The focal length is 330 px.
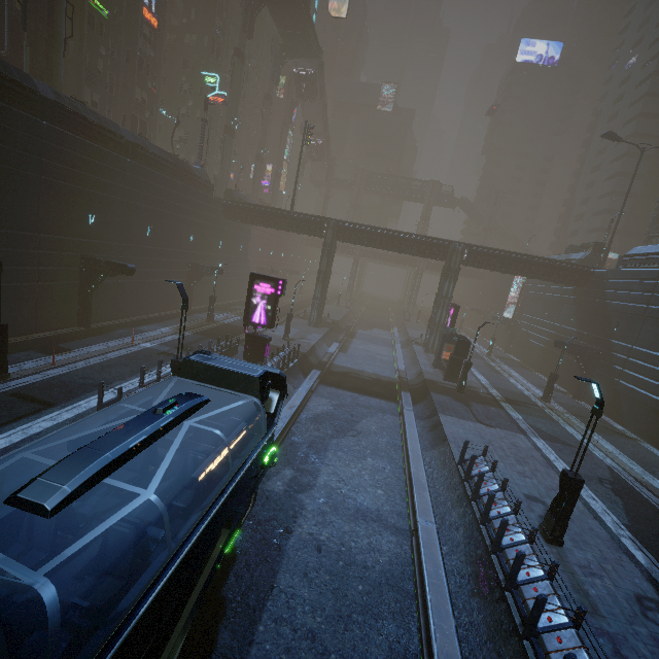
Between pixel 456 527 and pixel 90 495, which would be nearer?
pixel 90 495

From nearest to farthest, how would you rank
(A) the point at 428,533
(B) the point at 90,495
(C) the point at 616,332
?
(B) the point at 90,495 < (A) the point at 428,533 < (C) the point at 616,332

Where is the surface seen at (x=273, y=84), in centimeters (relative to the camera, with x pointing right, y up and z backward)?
(-892, 3887, -5238)

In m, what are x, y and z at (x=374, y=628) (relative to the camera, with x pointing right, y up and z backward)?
(1.13, -7.57, -8.34)

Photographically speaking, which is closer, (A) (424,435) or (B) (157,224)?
(A) (424,435)

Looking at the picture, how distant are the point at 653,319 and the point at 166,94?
5893 cm

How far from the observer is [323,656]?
7535 millimetres

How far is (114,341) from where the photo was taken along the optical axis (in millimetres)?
21297

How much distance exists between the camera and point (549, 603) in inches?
293

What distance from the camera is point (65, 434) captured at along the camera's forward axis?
11.6 metres

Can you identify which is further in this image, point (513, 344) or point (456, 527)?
point (513, 344)

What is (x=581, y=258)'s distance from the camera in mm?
35875

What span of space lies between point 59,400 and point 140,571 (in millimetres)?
12019

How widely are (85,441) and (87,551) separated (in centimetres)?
166

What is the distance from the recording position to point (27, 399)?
1318 cm

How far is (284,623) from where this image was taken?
8.04 meters

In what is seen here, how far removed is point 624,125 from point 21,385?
8596 centimetres

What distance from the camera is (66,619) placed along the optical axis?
4148 millimetres

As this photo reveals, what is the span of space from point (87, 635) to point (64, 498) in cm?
181

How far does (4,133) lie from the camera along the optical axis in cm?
1619

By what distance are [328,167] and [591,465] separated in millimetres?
72387

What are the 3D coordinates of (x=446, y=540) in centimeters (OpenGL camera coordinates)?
(407, -733, -1148)

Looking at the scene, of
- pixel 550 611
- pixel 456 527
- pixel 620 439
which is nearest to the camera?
pixel 550 611
